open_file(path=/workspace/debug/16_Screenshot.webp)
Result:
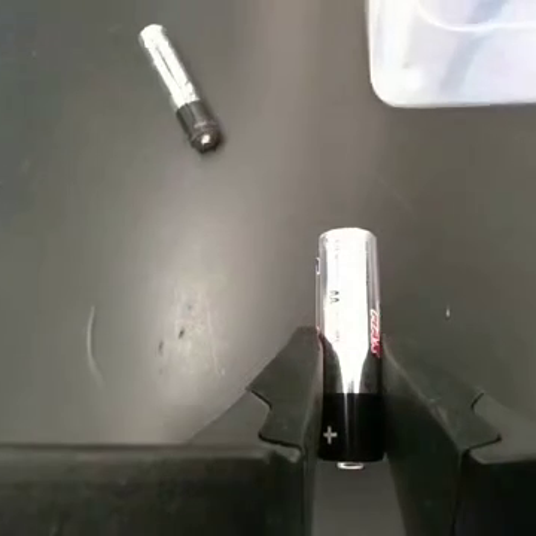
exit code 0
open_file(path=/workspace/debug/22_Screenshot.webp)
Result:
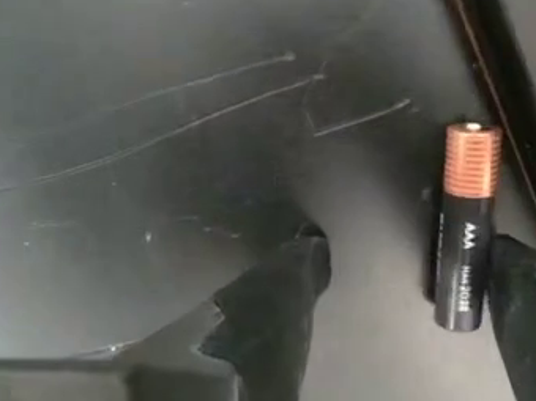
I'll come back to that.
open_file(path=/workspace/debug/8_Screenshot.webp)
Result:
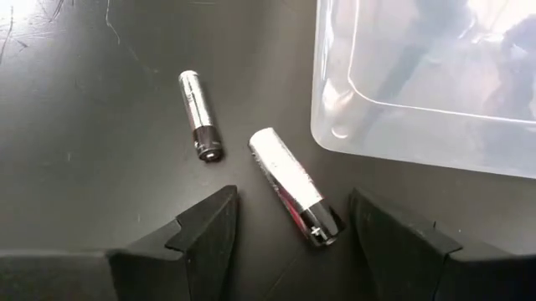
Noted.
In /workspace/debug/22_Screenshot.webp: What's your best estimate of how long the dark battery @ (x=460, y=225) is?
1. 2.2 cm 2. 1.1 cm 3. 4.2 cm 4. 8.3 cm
3.

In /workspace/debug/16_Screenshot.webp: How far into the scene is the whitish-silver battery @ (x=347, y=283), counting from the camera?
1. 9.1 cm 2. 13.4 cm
1.

